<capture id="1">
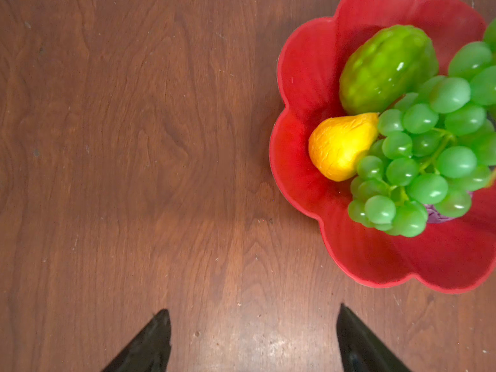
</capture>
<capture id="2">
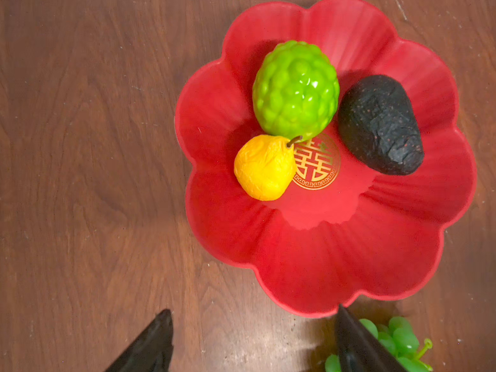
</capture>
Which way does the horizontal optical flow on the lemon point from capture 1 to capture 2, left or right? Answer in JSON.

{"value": "left"}

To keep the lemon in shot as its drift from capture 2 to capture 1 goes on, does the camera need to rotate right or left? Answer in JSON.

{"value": "right"}

